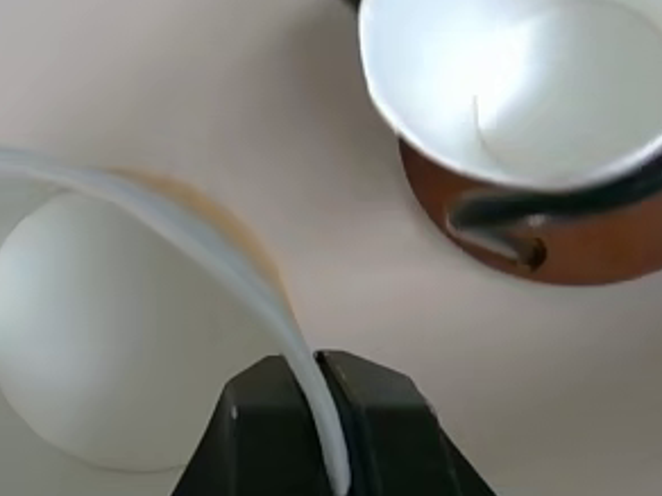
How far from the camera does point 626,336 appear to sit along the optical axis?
0.26 m

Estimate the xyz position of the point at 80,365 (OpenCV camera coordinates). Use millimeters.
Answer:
(-41, 19, 143)

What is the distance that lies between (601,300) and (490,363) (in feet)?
0.12

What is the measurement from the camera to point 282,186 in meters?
0.30

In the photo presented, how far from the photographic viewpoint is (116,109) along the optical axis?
318 millimetres

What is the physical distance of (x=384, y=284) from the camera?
11.26 inches

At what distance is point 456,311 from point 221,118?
0.10 m

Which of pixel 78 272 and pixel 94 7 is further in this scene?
pixel 94 7

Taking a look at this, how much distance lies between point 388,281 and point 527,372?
0.05 metres

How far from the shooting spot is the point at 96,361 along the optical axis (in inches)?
5.65

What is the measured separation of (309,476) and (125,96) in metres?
0.27

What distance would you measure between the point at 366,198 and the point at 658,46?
0.307 feet

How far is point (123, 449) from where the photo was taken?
0.14 meters

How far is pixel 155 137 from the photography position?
1.025 feet

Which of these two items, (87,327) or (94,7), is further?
(94,7)

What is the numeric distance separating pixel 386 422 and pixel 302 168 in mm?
227

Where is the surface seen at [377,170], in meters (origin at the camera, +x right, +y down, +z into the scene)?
(0.014, -0.024, 0.287)

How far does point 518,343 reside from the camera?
0.27 m

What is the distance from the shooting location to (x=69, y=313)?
14.3 centimetres

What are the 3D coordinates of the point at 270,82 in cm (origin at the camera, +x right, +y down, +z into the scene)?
(-2.0, -5.4, 30.0)
